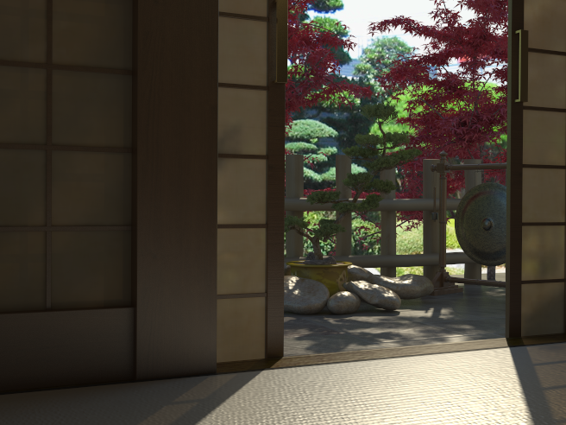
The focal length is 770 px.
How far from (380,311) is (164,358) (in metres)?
2.43

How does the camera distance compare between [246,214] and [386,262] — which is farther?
[386,262]

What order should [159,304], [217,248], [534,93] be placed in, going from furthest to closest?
[534,93] → [217,248] → [159,304]

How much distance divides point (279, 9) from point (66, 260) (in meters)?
1.14

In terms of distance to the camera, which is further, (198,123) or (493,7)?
(493,7)

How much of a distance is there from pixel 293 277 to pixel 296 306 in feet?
1.00

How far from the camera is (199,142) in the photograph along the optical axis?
2495 millimetres

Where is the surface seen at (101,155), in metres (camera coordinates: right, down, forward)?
(-0.58, -0.18, 2.47)

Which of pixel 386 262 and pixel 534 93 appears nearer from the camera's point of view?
pixel 534 93

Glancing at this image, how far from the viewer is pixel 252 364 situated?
268 centimetres

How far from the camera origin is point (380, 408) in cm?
207

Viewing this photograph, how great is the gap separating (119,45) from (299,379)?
121 centimetres

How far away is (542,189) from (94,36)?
1.96 metres

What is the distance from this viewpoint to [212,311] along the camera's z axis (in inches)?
99.1

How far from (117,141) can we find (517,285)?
5.81 ft

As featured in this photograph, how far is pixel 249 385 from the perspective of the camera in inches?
92.0

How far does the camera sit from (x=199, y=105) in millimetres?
2491

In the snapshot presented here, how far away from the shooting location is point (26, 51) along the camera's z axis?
2387 millimetres

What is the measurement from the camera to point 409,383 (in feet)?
7.68

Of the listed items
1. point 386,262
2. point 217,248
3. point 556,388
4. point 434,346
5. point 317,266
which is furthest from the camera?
point 386,262

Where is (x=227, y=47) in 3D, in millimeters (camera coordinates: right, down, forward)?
(-197, -588, 2736)

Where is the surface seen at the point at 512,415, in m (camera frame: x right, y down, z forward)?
(0.60, 0.53, 1.99)

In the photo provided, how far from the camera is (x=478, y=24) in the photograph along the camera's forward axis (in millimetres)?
6815
